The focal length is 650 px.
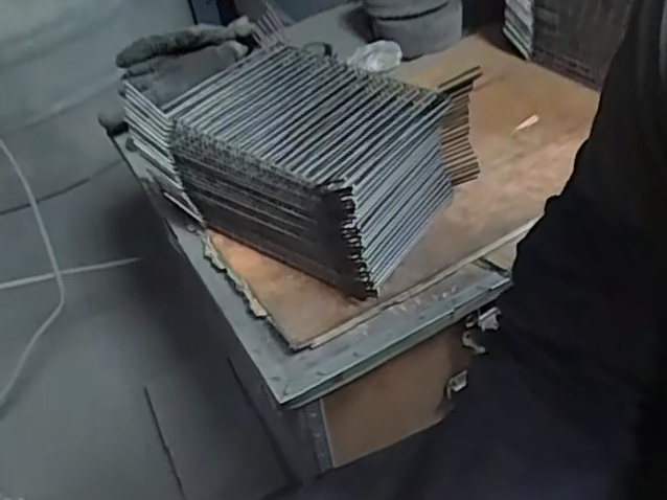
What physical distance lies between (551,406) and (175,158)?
1.482ft

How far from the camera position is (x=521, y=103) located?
891mm

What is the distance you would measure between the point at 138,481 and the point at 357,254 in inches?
25.42

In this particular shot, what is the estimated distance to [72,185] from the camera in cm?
153.0

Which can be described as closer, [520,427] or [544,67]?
[520,427]

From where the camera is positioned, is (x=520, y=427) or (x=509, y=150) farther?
(x=509, y=150)

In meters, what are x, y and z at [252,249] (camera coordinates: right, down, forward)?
(-0.088, -0.001, 0.704)

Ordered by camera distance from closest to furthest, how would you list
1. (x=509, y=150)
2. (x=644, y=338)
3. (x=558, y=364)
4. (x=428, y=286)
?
(x=644, y=338)
(x=558, y=364)
(x=428, y=286)
(x=509, y=150)

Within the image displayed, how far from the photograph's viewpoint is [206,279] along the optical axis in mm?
724

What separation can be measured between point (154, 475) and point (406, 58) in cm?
76.2

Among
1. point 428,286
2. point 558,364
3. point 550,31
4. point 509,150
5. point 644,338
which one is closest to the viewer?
point 644,338

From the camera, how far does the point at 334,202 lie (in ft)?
1.85

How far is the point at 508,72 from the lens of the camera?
0.95m

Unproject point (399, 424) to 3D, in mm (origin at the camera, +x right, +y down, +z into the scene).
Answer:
(79, 206, 765)

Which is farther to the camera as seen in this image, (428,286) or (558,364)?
(428,286)

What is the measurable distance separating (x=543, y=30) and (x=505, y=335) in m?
0.68

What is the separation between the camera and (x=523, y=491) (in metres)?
0.36

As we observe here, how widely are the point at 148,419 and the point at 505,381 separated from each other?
802 mm

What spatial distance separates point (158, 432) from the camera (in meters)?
1.04

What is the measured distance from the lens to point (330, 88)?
69.3 cm

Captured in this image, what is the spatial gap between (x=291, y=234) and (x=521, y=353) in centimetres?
29.5

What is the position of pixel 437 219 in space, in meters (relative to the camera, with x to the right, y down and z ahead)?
(0.118, -0.035, 0.734)

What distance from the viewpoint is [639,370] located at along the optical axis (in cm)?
34.7
